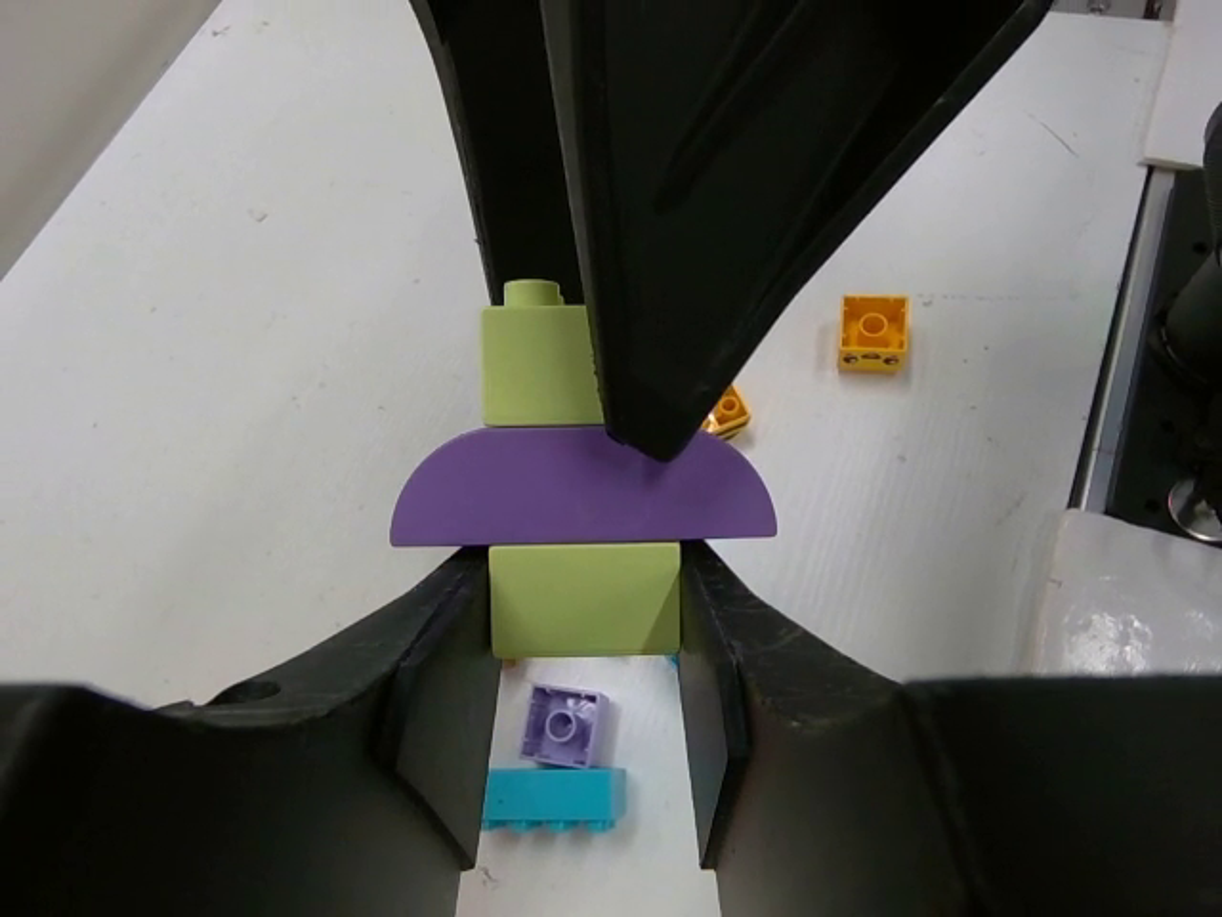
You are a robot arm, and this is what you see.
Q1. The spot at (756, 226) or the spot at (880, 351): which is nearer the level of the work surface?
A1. spot at (880, 351)

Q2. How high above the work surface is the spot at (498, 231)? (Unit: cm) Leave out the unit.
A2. 23.4

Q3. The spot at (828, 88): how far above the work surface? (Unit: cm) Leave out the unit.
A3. 27.2

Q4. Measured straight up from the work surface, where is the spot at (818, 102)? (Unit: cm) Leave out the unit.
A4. 27.2

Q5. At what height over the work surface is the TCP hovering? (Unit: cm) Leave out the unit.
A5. 20.5

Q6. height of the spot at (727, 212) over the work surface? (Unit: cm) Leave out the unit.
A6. 26.7

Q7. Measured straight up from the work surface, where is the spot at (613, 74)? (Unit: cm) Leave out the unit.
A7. 28.5

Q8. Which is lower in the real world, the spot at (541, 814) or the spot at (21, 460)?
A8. spot at (21, 460)

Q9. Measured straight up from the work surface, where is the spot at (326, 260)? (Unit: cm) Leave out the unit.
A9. 0.0

